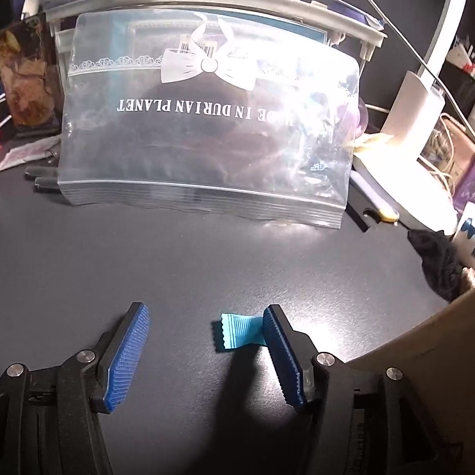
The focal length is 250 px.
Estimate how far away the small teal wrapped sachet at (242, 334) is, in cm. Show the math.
Real size ≈ 1.7 cm
Opposite edges: (240, 314), (244, 346)
Size in the image = √((244 − 240)² + (346 − 314)²) = 32 px
Depth = focal length × real size / size in the image = 250 × 1.7 / 32 = 13.3 cm
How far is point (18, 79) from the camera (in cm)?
18.1
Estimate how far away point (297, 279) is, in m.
0.150
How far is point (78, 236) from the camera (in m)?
0.158
